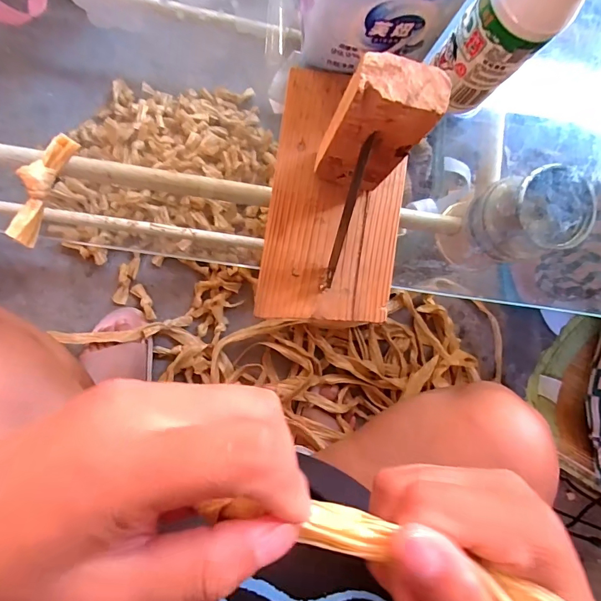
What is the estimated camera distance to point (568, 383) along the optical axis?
2.017ft

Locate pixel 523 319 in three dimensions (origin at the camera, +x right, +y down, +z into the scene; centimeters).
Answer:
(45.6, 3.8, 83.9)

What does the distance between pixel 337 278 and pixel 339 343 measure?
495 mm

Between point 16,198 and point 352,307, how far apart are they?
704 mm

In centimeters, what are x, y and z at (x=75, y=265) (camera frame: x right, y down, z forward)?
(-37.9, -5.8, 69.1)

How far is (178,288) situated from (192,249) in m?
0.085

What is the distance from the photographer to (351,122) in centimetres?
20.0

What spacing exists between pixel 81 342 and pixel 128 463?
0.628 metres

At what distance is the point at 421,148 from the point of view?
0.546 metres

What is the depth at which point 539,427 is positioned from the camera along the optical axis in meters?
0.354

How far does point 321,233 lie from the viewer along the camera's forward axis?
0.269 metres

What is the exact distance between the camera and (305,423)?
0.696 meters

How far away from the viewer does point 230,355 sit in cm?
71.7

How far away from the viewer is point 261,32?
310mm

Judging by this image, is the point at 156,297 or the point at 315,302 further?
the point at 156,297

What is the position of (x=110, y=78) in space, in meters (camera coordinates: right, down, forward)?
(-0.330, -0.386, 0.714)

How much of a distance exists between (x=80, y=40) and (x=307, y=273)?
67.6 cm

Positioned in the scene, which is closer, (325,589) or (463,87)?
(325,589)

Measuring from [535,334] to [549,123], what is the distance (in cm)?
60.7

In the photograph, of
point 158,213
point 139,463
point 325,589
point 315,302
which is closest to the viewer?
point 139,463

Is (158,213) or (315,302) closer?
(315,302)

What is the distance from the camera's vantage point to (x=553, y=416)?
579 mm

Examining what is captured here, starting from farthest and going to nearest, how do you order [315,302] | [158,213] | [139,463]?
[158,213], [315,302], [139,463]
